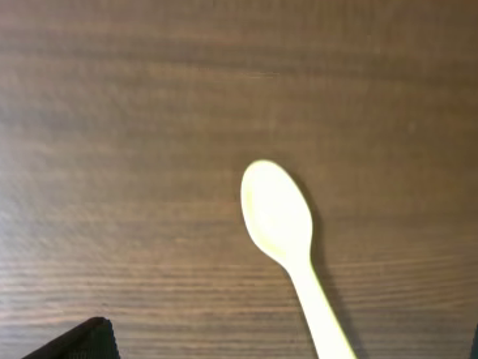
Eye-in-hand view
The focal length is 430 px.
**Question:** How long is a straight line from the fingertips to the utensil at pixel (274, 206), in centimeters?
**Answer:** ~12.6 cm

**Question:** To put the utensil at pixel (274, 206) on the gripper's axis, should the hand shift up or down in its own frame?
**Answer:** down

